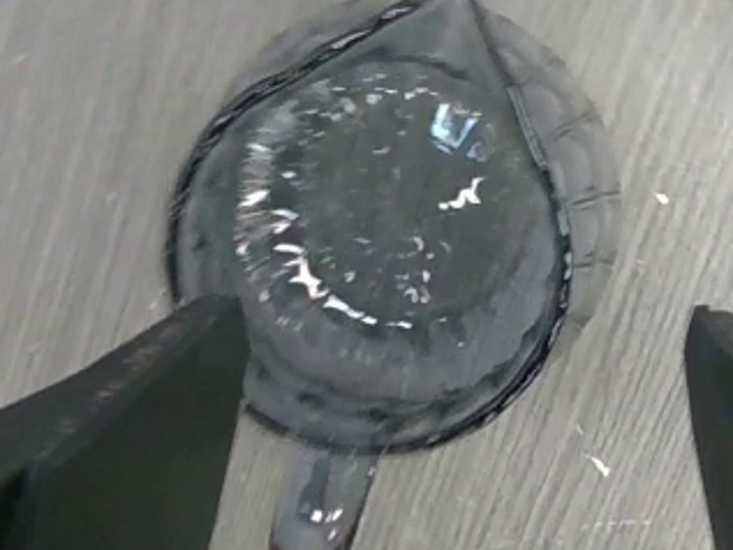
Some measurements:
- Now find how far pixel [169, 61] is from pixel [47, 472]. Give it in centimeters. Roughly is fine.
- Measured point to point, pixel [47, 472] and pixel [169, 61] are 21 centimeters apart.
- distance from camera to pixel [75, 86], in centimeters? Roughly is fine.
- Pixel [75, 86] has a depth from the camera of 28 centimeters.
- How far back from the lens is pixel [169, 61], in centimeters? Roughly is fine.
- The camera sees pixel [169, 61] at a depth of 28 centimeters.
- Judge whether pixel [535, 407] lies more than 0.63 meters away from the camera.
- No
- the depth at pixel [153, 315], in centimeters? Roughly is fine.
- The camera is separated from pixel [153, 315] by 29 centimeters.
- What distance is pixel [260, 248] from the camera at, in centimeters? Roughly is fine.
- Seen from the camera, pixel [260, 248] lies at a depth of 18 centimeters.
